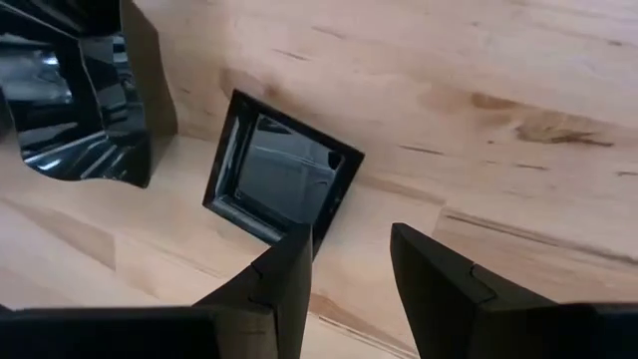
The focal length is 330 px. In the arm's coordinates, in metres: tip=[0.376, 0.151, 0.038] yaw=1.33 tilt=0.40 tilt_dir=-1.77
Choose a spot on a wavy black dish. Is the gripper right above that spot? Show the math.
Wavy black dish: at (87, 108)
Going straight down, the gripper lands at: (386, 190)
Gap right in the picture ≈ -0.168 m
Gap up in the picture ≈ 0.029 m
Picture right, in the arm's axes = (cos(yaw), sin(yaw)) = (cos(1.33), sin(1.33)) = (0.238, 0.971)
Picture up, in the arm's axes = (-sin(yaw), cos(yaw)) = (-0.971, 0.238)
Move = gap right × picture right + gap up × picture up = -0.168 × (0.238, 0.971) + 0.029 × (-0.971, 0.238) = (-0.068, -0.156) m
Target = tip + move = (0.376, 0.151) + (-0.068, -0.156) = (0.308, -0.005) m
Length of the move = √((-0.068)² + (-0.156)²) = 0.170 m
Lined up (within 0.02 m)? 0.170 ≥ 0.02, so no
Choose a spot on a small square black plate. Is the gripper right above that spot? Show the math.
Small square black plate: at (284, 169)
Going straight down, the gripper lands at: (386, 190)
Gap right in the picture ≈ -0.047 m
Gap up in the picture ≈ 0.007 m
Picture right, in the arm's axes = (cos(yaw), sin(yaw)) = (cos(1.33), sin(1.33)) = (0.238, 0.971)
Picture up, in the arm's axes = (-sin(yaw), cos(yaw)) = (-0.971, 0.238)
Move = gap right × picture right + gap up × picture up = -0.047 × (0.238, 0.971) + 0.007 × (-0.971, 0.238) = (-0.018, -0.044) m
Target = tip + move = (0.376, 0.151) + (-0.018, -0.044) = (0.358, 0.107) m
Length of the move = √((-0.018)² + (-0.044)²) = 0.048 m
Lined up (within 0.02 m)? 0.048 ≥ 0.02, so no
